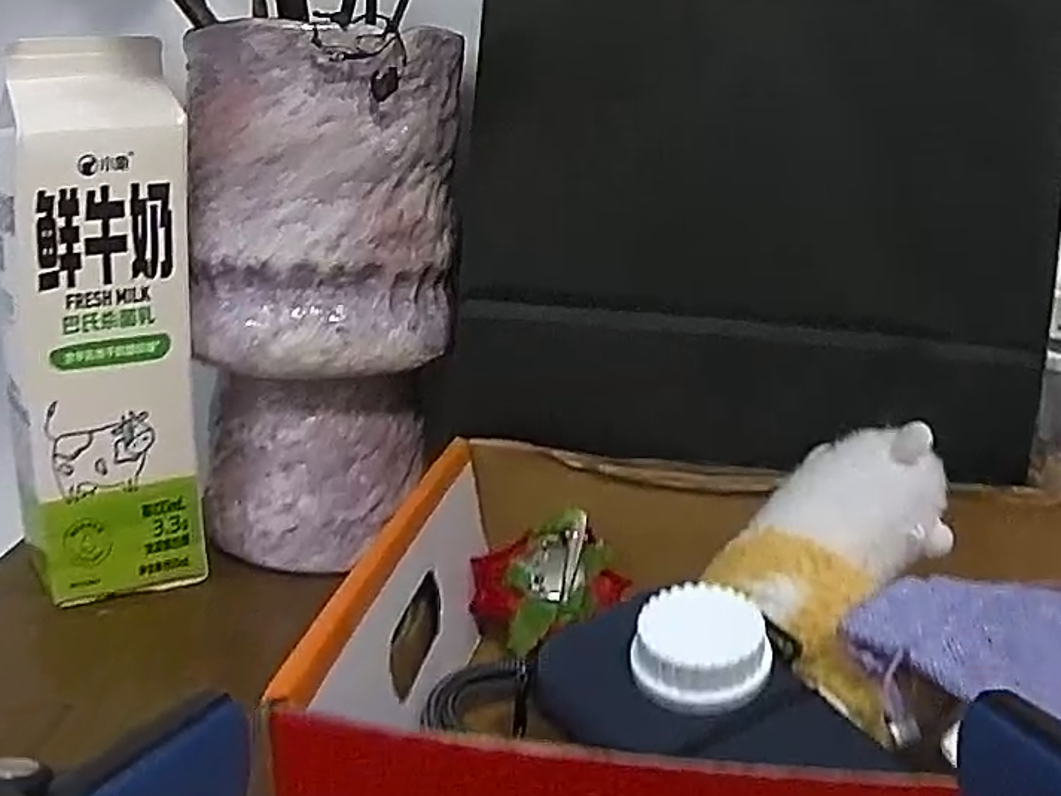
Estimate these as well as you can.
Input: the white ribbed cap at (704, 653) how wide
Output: Looks like 3.9 cm.
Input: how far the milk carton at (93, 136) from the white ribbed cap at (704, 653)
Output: That's roughly 30.0 cm.
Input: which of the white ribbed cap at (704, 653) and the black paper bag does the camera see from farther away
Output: The black paper bag is further away.
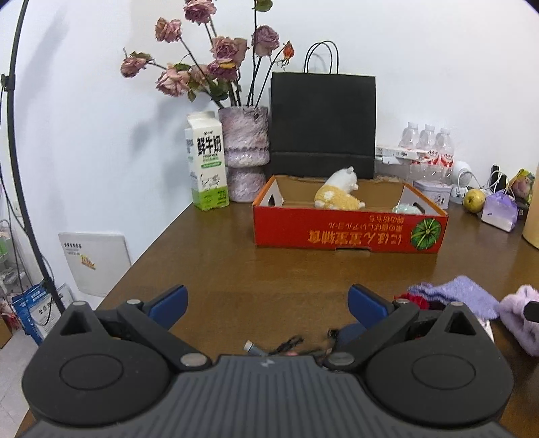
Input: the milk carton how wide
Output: Looks like 8.4 cm.
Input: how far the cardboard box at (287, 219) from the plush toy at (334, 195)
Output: That's roughly 15.2 cm.
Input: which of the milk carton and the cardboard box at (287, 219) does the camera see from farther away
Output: The milk carton is further away.
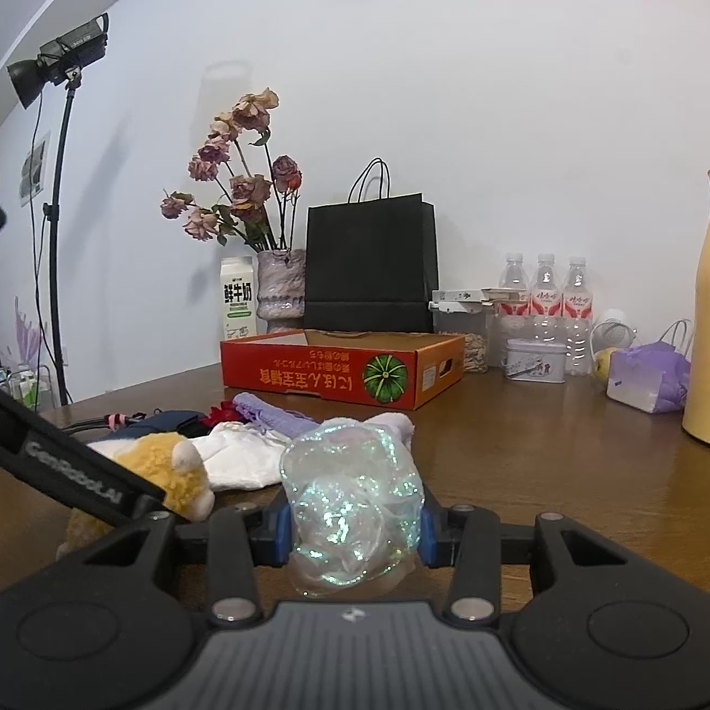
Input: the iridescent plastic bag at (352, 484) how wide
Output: Looks like 3.8 cm.
